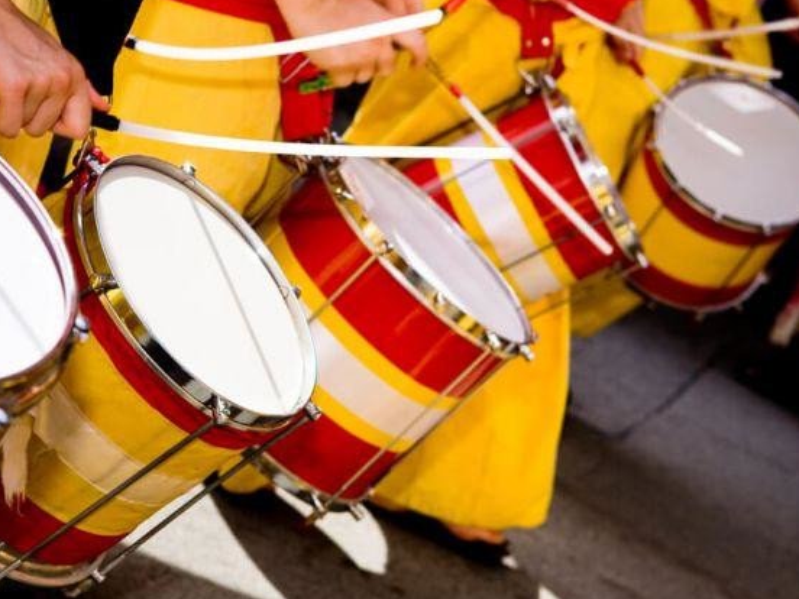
Question: From the image, estimate how long the drum at <145, 376> really is. Reply in plain English.
Answer: close to 0.35 m

Question: Estimate depth: the drumstick at <261, 145>. Reply in plain English.
Answer: 1.58 m or so.

Question: camera to the metal drum hoop at <136, 323> distance pls
Reply in plain English.
Answer: Roughly 1.44 m from the viewpoint.

